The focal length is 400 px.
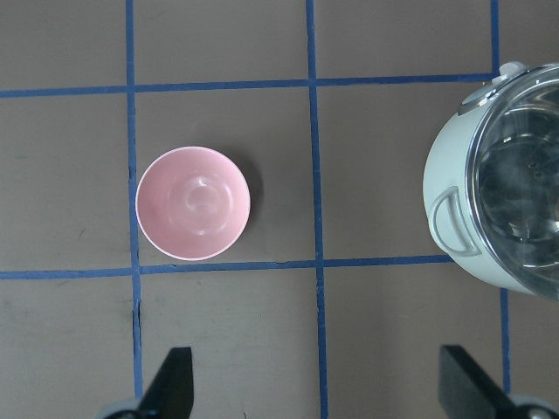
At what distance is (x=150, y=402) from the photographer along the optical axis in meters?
0.11

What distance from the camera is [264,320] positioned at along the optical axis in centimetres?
52.7

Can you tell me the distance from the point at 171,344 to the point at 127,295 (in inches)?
3.40

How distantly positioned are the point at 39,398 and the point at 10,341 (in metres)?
0.08

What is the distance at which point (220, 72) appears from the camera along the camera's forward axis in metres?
0.53

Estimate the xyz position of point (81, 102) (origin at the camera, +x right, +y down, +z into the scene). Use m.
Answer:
(-0.266, -0.140, 0.533)

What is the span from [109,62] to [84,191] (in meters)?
0.17

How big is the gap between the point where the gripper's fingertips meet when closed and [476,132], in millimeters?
326

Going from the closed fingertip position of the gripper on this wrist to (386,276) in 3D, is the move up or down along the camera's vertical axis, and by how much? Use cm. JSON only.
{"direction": "down", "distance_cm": 3.0}

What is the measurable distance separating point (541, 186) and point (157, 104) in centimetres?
49.3

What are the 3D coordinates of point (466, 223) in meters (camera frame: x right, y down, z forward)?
(0.184, 0.015, 0.405)

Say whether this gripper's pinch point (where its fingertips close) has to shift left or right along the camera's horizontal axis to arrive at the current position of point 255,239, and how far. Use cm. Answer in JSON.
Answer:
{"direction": "left", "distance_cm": 4.8}

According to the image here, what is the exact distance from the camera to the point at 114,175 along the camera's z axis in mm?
531

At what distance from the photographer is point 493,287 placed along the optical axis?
1.734 ft

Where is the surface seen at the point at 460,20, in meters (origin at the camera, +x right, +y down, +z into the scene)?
(0.236, -0.251, 0.536)

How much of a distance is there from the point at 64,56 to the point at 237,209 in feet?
1.02

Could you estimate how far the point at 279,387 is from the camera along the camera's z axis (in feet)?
1.72

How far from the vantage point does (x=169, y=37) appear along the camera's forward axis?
0.54m

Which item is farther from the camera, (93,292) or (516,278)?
(93,292)

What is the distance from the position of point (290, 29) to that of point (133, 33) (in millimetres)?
209

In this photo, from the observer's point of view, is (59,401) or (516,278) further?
(59,401)

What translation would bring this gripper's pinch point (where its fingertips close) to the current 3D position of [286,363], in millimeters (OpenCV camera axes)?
(-7, 143, 366)

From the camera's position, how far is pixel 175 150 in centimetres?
47.6

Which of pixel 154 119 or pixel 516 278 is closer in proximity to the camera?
pixel 516 278

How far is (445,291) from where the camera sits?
1.733 feet
